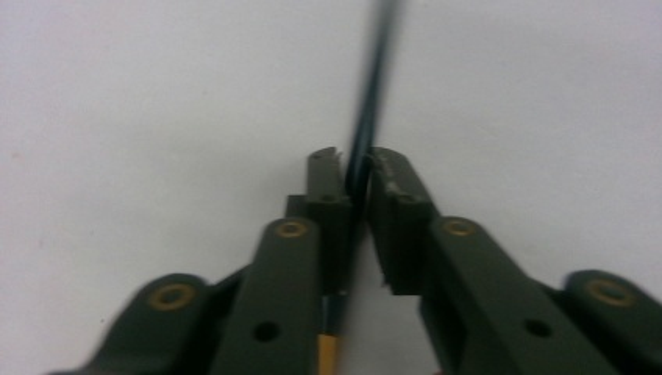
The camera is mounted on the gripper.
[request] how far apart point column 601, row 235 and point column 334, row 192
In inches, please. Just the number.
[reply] 3.6
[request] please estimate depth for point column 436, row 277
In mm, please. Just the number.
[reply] 69
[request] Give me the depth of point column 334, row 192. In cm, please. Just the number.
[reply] 8.0
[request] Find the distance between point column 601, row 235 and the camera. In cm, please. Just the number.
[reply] 10.9
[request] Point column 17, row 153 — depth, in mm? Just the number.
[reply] 111
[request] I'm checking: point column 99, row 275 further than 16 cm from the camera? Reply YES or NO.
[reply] NO
